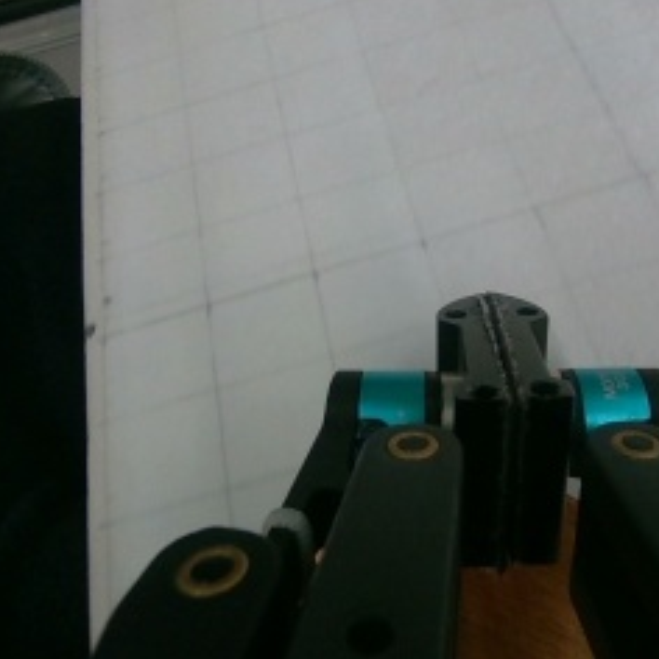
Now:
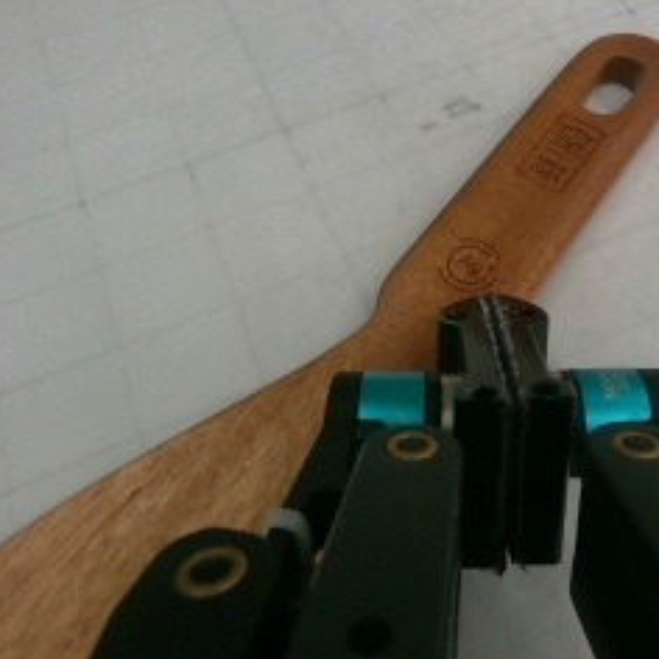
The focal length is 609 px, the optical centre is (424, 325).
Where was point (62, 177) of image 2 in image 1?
[399, 209]
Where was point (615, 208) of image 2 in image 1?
out of view
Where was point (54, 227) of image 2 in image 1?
[396, 266]
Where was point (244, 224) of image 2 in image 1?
[607, 286]
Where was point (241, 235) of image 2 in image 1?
[605, 300]
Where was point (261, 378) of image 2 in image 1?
hidden
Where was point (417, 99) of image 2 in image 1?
out of view
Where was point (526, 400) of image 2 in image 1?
on the gripper
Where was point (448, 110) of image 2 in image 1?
out of view
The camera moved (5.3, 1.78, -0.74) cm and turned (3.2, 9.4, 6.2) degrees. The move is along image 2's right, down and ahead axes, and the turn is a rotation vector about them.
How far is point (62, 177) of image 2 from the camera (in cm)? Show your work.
In image 1: (399, 209)
Lens distortion: small
Without the rotation = (399, 209) rotated by (-3.2, -9.4, -6.2) degrees = (287, 251)
Parallax in x = 287 − 62 = 225 px
Pixels from centre = 287 − 424 = -137 px
Depth = (focal length × move right − pixels from centre × move ahead) / parallax = (609 × 5.3 − (-137) × (-0.74)) / 225 = (3227.7 − 101.38) / 225 = 3126.32 / 225 = 13.9 cm
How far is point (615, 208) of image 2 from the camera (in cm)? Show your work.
In image 1: out of view, so can't triangulate
Depth by eye ≈ 12.7 cm
